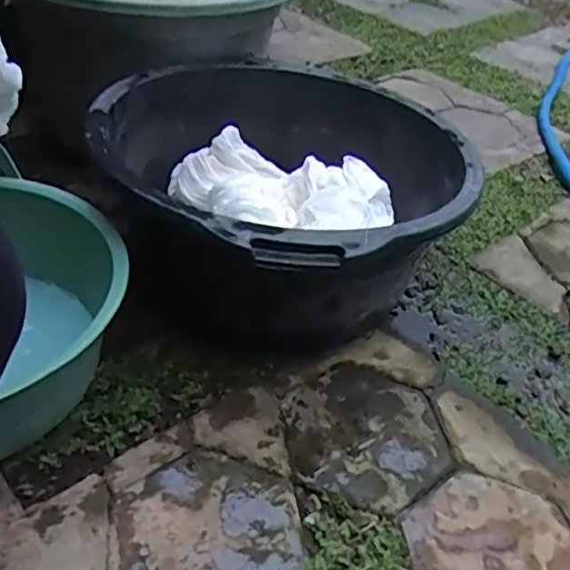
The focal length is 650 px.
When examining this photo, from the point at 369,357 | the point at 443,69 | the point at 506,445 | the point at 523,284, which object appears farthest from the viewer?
the point at 443,69

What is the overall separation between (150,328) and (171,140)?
0.329m

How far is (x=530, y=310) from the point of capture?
971mm

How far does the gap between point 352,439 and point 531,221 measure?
1.917ft

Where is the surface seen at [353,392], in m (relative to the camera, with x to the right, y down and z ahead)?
(0.086, 0.135, 0.820)

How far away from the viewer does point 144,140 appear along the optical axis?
3.103 feet

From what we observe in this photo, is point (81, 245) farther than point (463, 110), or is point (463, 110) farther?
point (463, 110)

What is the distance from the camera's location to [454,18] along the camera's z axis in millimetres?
1860

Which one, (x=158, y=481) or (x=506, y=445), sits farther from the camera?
(x=506, y=445)

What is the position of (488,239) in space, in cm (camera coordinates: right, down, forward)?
(33.9, -7.6, 109.0)

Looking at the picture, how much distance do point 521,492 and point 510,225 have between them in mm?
530

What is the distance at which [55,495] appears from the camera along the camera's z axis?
677 millimetres

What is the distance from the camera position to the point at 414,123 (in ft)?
3.338

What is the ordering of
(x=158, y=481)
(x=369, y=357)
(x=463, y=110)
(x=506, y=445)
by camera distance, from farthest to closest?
1. (x=463, y=110)
2. (x=369, y=357)
3. (x=506, y=445)
4. (x=158, y=481)

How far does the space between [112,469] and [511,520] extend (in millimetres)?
434

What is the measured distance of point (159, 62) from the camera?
3.119 ft

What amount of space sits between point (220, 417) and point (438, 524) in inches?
10.62

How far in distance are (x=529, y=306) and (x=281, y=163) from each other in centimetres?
45.9

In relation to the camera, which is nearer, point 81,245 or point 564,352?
point 81,245

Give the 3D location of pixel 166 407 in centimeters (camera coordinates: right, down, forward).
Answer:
(-14.0, 14.6, 78.1)

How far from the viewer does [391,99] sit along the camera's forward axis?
102.9cm

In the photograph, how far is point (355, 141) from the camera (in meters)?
1.097

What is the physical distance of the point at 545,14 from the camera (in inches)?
80.13
